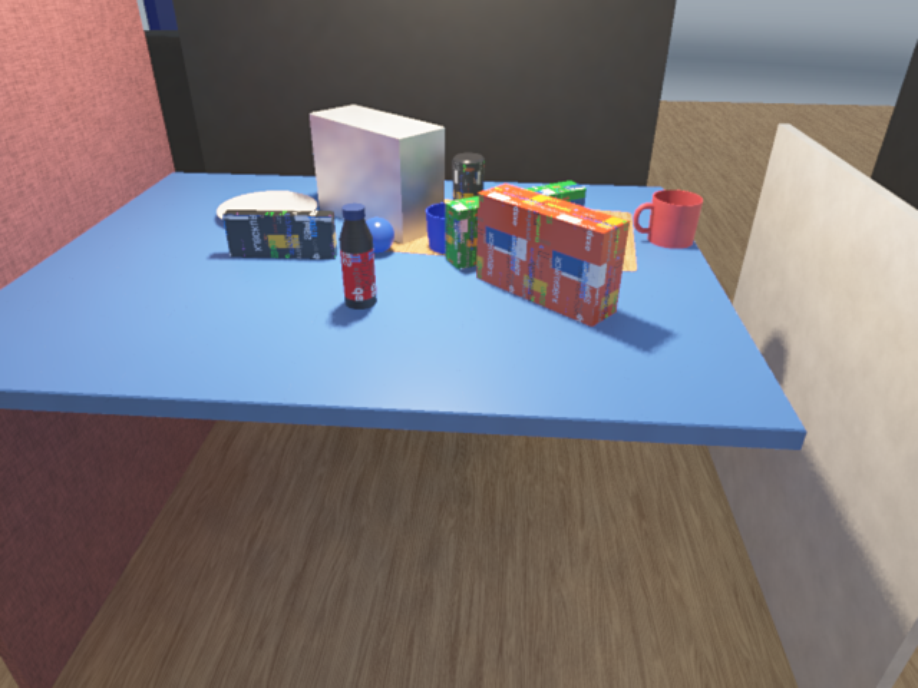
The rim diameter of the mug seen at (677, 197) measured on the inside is 7.6 centimeters.
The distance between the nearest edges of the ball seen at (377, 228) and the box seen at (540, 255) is 15.9 centimeters.
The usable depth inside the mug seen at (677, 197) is 7.2 centimeters.
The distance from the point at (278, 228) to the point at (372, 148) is 20.1 centimeters.
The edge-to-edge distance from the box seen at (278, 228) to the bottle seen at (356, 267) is 13.3 centimeters.
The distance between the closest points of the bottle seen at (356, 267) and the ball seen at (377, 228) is 12.5 centimeters.
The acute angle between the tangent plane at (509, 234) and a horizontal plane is 90 deg.
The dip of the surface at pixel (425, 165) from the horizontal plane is 90 deg.
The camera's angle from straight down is 58 deg.
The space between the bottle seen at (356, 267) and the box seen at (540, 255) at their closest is 16.2 centimeters.
